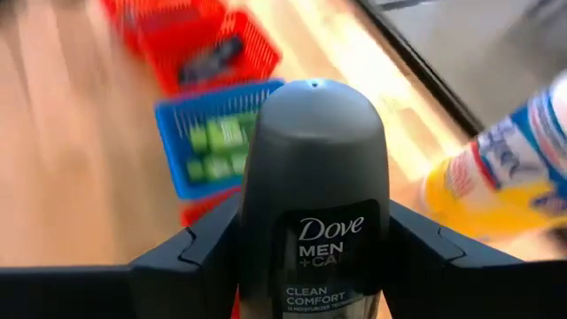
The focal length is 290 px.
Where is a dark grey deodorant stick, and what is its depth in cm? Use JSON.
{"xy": [314, 221], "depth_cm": 7.0}
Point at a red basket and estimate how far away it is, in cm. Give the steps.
Location: (175, 43)
Endpoints: (151, 64), (268, 41)
Apparent size = sqrt((268 - 151)^2 + (64 - 41)^2) = 119 px
Real size: about 16.1 cm
Distance = focal length * real size / apparent size = 290 * 16.1 / 119 = 39.2 cm
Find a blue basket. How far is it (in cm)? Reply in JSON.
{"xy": [186, 112], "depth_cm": 32.1}
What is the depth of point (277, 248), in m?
0.07
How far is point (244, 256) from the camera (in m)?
0.08
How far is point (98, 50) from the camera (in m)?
0.41
